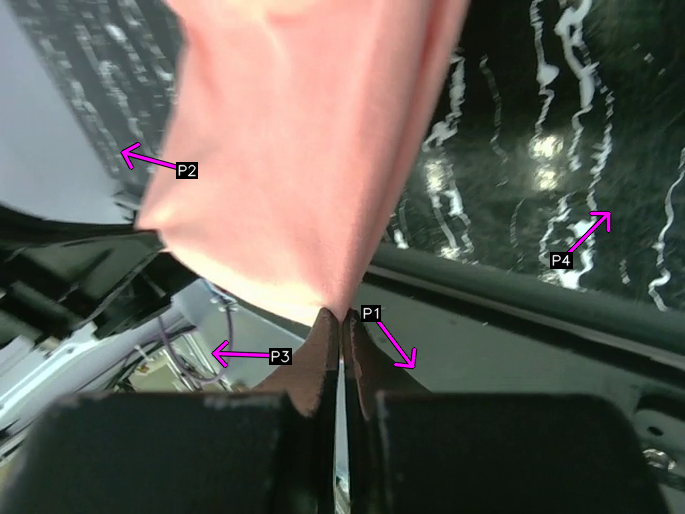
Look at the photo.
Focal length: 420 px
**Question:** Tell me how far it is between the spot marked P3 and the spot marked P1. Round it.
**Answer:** As the crow flies, the spot marked P3 to the spot marked P1 is 61 cm.

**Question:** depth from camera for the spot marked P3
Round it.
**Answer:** The distance between the camera and the spot marked P3 comes out to 85 cm.

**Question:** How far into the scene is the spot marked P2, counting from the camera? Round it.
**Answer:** Measured from the camera, the spot marked P2 is 58 cm away.

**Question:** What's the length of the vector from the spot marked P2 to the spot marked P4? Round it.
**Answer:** distance from the spot marked P2 to the spot marked P4 is roughly 60 cm

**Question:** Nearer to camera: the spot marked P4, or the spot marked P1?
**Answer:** Of the spot marked P1 and the spot marked P4, the one nearer the lens is the spot marked P4.

